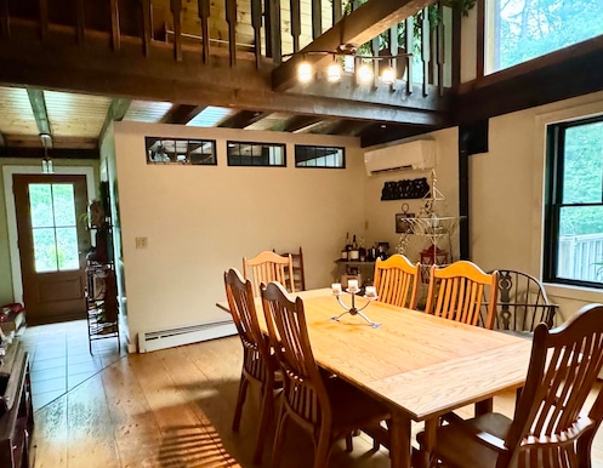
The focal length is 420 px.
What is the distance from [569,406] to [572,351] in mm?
250

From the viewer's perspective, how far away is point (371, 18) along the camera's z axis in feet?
7.14

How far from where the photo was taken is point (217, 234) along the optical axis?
4644 mm

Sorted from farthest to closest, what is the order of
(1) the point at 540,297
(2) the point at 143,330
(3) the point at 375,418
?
(2) the point at 143,330, (1) the point at 540,297, (3) the point at 375,418

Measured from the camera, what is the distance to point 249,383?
8.72 ft

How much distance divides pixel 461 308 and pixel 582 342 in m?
1.28

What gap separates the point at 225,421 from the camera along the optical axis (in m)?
2.77

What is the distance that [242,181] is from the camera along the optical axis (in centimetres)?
473

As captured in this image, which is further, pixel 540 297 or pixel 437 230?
pixel 437 230

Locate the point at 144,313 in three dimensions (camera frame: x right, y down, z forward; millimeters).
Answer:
(-1603, 816, 4296)

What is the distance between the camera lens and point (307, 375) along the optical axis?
1.84 metres

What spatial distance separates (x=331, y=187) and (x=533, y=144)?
2.40 m

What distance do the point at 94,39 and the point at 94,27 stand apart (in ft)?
2.10

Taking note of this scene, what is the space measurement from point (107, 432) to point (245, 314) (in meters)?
1.26

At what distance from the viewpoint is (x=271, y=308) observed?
2.00m

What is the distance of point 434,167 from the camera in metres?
4.38

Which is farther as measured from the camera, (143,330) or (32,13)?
(143,330)

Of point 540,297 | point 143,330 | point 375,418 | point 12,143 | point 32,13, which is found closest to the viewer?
point 375,418

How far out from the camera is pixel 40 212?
5.84 metres

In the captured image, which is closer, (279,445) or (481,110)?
(279,445)

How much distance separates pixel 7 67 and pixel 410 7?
2192 millimetres

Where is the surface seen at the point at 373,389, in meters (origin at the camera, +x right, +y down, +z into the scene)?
(0.26, 0.57, 1.51)

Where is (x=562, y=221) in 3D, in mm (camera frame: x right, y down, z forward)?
(2145, -105, 3377)
